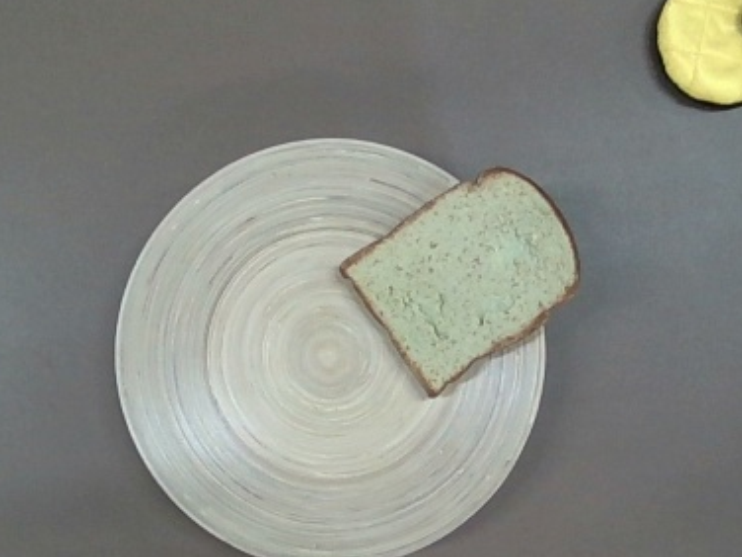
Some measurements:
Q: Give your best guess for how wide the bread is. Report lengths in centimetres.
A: Just about 13.9 cm.
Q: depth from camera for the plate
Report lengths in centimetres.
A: Looks like 56.9 cm.
